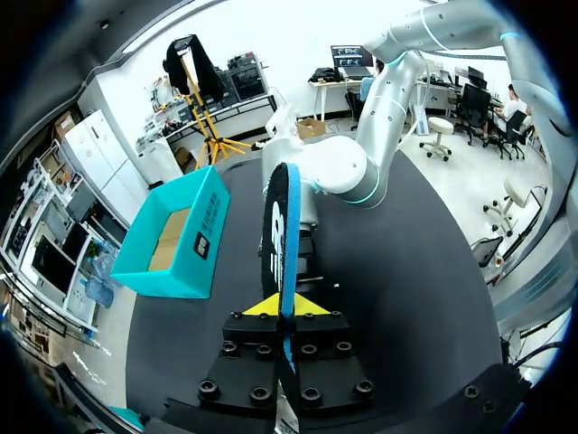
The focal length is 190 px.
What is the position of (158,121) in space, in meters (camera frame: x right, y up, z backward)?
(-2.206, 1.707, -2.377)

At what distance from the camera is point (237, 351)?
0.067 meters

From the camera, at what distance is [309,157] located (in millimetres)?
318

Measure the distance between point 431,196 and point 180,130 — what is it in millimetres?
2899

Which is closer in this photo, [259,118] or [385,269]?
[385,269]

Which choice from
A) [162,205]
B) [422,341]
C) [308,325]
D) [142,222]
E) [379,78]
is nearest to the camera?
[308,325]

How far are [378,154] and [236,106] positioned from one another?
2.339 meters

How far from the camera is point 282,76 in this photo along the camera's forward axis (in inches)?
83.59

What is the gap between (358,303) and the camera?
326mm

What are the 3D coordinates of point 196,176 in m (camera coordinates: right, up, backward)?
(-0.303, 0.149, -0.571)

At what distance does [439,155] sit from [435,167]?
29.3 centimetres

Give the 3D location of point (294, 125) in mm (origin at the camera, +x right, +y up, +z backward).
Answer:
(100, 1321, -2388)

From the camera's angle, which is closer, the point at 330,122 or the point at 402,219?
the point at 402,219

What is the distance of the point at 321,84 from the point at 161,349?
255.2 centimetres

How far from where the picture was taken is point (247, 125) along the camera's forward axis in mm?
2749

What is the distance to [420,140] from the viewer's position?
191.5cm

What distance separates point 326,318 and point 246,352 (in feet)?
0.133

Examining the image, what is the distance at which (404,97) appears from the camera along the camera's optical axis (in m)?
0.289

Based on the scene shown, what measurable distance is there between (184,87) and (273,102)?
3.934ft

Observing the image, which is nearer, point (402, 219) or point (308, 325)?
point (308, 325)

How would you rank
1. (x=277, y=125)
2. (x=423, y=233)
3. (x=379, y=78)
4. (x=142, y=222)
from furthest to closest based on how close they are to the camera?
(x=277, y=125) > (x=142, y=222) > (x=423, y=233) > (x=379, y=78)

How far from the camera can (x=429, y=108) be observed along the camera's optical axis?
220.0 centimetres

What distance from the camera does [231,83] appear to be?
6.079 feet
